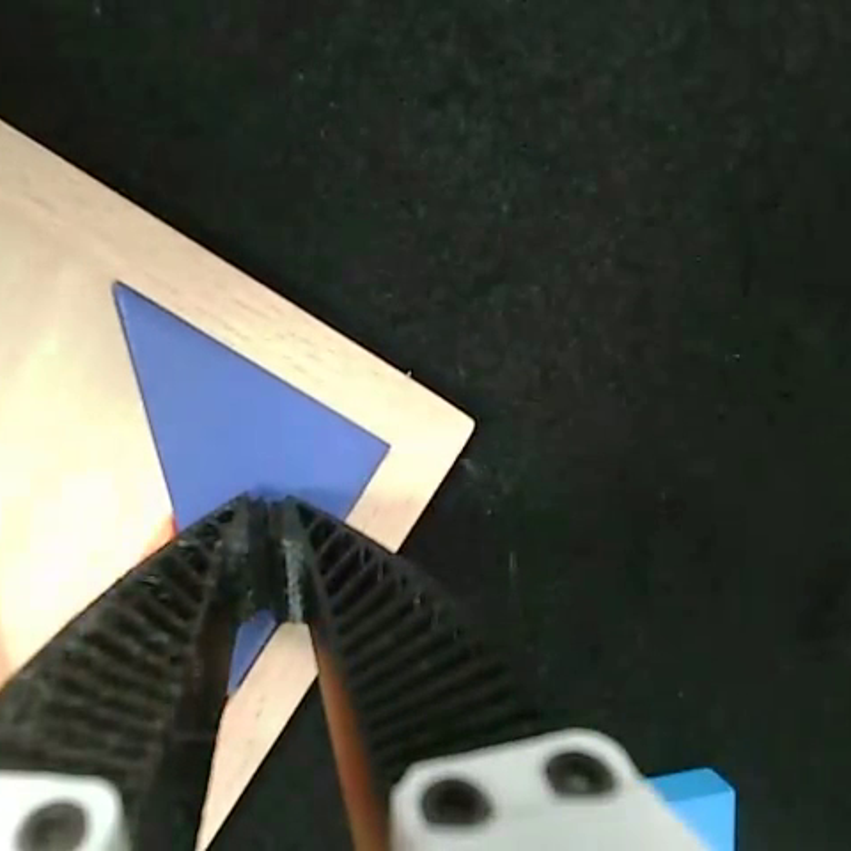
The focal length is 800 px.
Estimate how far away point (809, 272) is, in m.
0.138
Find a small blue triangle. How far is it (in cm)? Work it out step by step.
Location: (233, 429)
Endpoints: (172, 499), (254, 364)
Apparent size = sqrt((254 - 172)^2 + (499 - 364)^2) = 158 px
Physical size: about 2.6 cm
Depth = focal length * physical size / apparent size = 800 * 2.6 / 158 = 13.2 cm
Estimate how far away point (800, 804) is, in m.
0.156
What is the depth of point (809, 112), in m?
0.134
